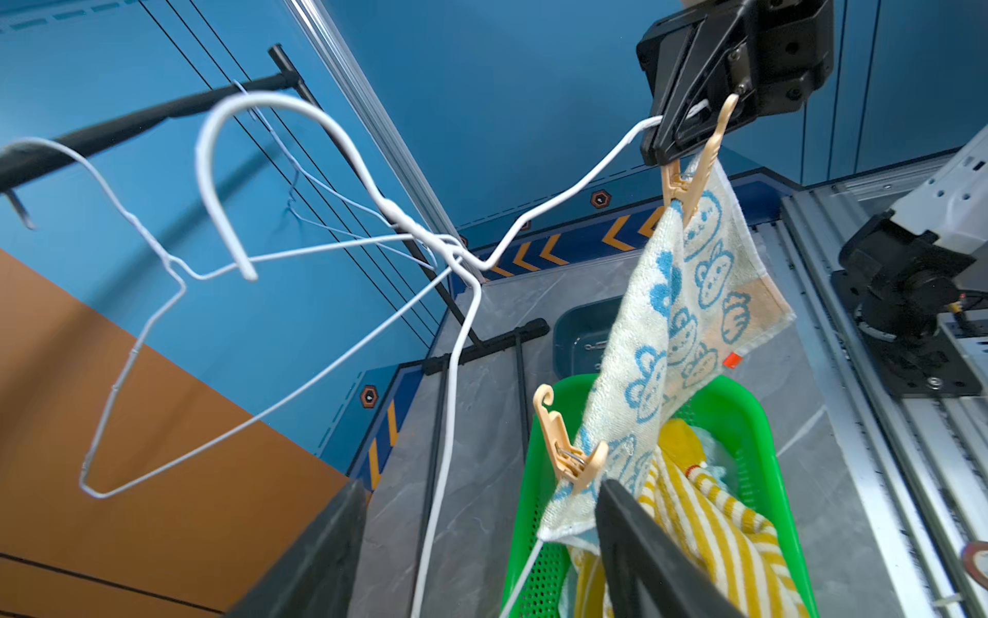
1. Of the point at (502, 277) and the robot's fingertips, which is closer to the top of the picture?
the point at (502, 277)
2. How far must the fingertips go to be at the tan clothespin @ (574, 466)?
approximately 10.9 cm
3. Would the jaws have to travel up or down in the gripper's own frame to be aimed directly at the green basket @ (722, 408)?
down
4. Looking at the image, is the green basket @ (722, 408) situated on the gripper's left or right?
right
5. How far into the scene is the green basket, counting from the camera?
approximately 42.2 cm
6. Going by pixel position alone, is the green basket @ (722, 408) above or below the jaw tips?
above
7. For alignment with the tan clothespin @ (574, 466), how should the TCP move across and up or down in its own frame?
4.9 cm to the right, then 7.0 cm down
